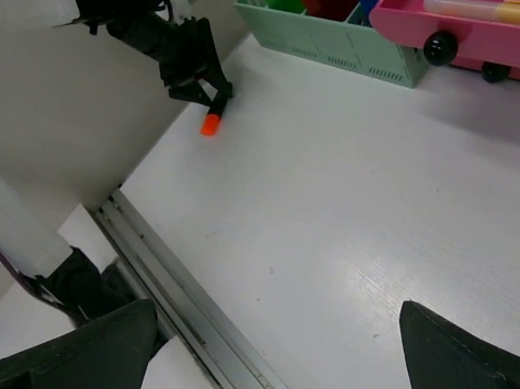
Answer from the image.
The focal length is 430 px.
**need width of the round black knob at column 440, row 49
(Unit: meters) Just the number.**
0.029

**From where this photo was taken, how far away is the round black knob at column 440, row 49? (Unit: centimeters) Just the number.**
37.7

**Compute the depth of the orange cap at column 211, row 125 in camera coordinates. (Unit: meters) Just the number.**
0.716

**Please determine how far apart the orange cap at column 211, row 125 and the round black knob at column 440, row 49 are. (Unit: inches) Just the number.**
17.0

